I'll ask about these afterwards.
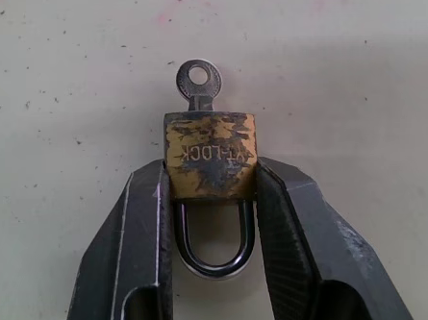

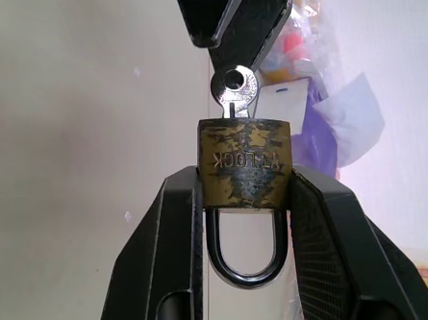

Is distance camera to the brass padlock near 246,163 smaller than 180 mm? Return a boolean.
true
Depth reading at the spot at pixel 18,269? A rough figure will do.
About 130 mm from the camera.
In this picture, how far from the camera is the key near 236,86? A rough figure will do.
Around 107 mm.
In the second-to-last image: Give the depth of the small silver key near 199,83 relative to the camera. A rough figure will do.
Its depth is about 102 mm.
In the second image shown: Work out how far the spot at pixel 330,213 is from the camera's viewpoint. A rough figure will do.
About 73 mm.
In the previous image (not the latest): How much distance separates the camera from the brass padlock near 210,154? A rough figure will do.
It's about 95 mm away.
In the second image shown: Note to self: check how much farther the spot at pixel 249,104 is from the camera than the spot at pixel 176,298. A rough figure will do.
The gap is 45 mm.
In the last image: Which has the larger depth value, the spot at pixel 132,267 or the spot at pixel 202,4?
Farther: the spot at pixel 202,4
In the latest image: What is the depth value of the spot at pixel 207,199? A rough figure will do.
I'd say 96 mm.
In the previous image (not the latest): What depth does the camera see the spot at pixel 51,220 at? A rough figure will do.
Close to 102 mm.
